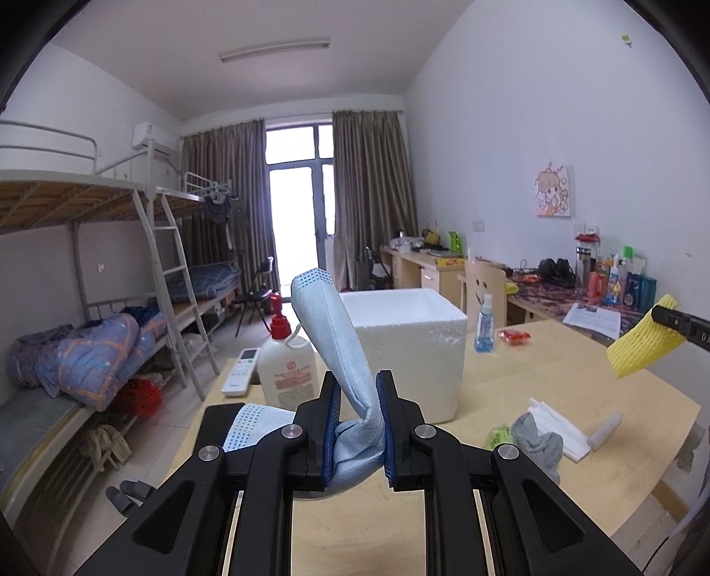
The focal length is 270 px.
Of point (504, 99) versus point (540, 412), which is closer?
point (540, 412)

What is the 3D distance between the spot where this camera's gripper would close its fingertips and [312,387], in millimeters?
250

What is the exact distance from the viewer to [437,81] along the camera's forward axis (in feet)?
6.953

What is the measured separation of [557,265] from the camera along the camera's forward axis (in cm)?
110.4

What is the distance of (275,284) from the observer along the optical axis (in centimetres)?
373.5

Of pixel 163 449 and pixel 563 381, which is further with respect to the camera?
pixel 163 449

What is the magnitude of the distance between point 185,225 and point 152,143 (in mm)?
2290

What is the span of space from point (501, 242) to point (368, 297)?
69.70 inches

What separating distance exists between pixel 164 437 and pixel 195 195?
2267mm

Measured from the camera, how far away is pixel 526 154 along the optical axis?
1299 mm

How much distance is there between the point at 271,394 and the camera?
0.337m

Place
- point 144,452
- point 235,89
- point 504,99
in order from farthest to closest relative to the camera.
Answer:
point 235,89
point 504,99
point 144,452

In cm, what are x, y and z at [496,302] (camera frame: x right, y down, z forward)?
(58.9, -2.5, 105.4)

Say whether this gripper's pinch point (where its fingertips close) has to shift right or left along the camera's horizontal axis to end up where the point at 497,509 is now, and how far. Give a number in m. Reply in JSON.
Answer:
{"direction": "right", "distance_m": 0.037}

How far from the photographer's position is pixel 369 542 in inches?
7.57

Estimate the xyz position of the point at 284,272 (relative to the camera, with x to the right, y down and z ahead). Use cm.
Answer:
(-105.2, -52.7, 383.5)

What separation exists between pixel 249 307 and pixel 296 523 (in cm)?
332.9

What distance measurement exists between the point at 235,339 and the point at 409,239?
219.3cm

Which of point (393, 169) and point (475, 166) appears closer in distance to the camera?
point (475, 166)

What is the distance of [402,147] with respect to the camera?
11.069ft

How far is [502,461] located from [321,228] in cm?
388.9

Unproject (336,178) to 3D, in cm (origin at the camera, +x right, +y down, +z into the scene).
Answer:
(-27.8, -176.9, 340.4)

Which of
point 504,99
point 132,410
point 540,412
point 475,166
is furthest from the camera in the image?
point 475,166

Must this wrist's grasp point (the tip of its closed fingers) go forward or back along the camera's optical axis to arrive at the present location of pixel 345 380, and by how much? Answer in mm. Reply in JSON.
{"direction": "back", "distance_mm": 42}

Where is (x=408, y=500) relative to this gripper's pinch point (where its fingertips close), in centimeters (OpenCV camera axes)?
(5.7, 17.5, 11.0)

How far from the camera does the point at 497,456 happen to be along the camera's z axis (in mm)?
63

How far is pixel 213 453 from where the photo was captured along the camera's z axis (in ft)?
0.206
